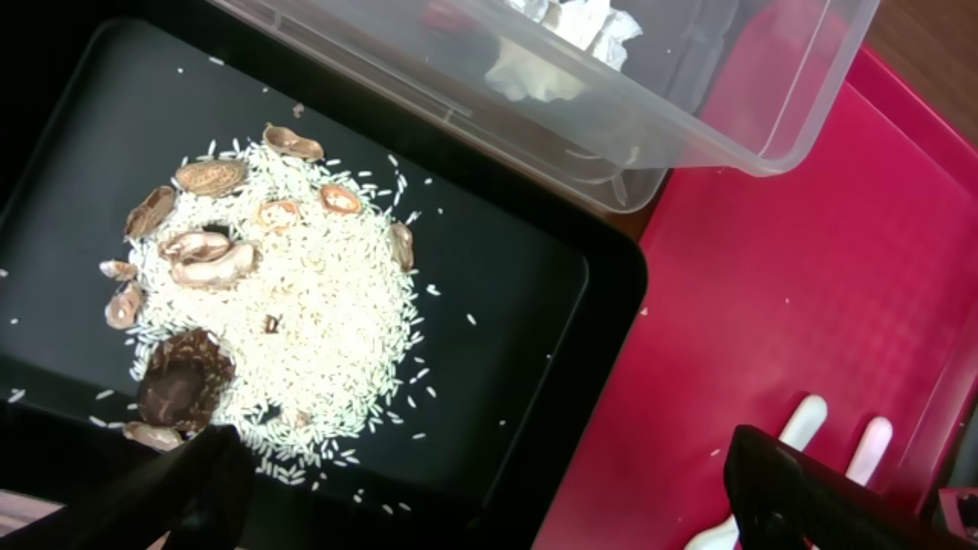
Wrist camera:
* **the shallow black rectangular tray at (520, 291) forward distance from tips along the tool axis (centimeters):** 15.9
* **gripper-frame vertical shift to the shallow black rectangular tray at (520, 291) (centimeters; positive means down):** 4.9
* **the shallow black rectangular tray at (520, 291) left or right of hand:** right
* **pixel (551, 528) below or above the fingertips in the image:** below
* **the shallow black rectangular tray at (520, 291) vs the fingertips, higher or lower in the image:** higher
